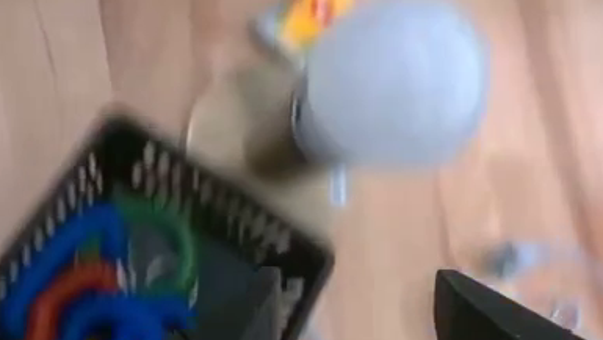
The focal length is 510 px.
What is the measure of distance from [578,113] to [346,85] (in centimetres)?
32.0

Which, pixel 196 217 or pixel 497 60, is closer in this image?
pixel 196 217

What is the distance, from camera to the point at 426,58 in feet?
0.484

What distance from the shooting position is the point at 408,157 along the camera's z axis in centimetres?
15.4

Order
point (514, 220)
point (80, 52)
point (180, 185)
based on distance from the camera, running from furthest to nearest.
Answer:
1. point (514, 220)
2. point (80, 52)
3. point (180, 185)

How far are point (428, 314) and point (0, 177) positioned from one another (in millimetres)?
238

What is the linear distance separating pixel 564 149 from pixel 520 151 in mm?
47

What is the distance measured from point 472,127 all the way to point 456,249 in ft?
0.601

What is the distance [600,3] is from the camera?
0.435m

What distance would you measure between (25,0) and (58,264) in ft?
0.441

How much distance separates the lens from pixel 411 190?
0.316 m

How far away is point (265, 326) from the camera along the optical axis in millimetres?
84

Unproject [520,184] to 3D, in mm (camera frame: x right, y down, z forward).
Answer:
(156, 10, 355)

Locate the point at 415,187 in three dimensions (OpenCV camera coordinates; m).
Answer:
(0.072, 0.011, 0.317)

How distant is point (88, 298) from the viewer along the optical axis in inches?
7.71

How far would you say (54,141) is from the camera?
0.241 meters

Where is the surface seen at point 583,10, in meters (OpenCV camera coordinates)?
(0.236, -0.134, 0.423)

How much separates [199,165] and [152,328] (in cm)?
6.6

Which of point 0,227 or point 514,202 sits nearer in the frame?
point 0,227

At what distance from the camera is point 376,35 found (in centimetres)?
15.2

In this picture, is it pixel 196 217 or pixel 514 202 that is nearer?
pixel 196 217

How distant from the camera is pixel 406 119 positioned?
0.148 meters

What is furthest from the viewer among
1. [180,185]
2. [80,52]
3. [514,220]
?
[514,220]
